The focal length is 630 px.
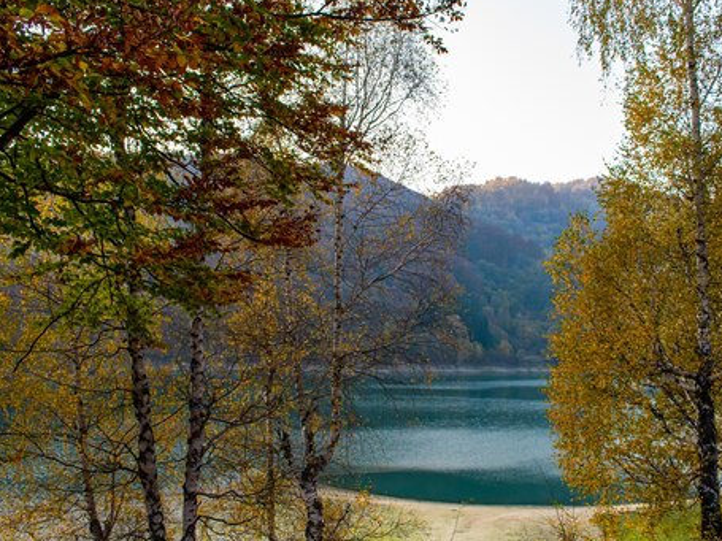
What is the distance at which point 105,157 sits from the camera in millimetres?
5646

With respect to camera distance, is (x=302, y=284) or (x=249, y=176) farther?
(x=302, y=284)

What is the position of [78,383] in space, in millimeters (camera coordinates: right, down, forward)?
(-4803, 1914, 11096)

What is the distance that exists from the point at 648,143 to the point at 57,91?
30.5 feet

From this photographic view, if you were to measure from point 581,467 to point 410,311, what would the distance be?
446 centimetres

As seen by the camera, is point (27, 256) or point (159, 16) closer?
point (159, 16)

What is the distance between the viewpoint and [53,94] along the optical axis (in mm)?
3577

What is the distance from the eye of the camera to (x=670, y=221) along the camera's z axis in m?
10.1

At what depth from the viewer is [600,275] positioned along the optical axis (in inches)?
439

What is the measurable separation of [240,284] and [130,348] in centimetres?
225

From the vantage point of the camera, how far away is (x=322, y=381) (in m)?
9.94

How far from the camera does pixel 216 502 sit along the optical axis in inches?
529

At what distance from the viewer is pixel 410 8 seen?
16.5 feet

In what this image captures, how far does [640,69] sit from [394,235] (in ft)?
16.3

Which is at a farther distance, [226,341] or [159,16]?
[226,341]

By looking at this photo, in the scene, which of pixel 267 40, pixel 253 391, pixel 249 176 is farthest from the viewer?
pixel 253 391

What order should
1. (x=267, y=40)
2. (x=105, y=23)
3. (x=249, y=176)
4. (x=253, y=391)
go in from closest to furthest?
(x=105, y=23) → (x=267, y=40) → (x=249, y=176) → (x=253, y=391)

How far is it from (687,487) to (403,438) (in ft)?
105

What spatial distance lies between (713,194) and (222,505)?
10612 millimetres

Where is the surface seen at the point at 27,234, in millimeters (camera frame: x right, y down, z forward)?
(-2738, -305, 5343)

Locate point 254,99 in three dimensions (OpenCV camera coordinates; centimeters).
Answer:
(-89, -144, 529)

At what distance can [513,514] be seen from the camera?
23086mm

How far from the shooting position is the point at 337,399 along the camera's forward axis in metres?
9.64
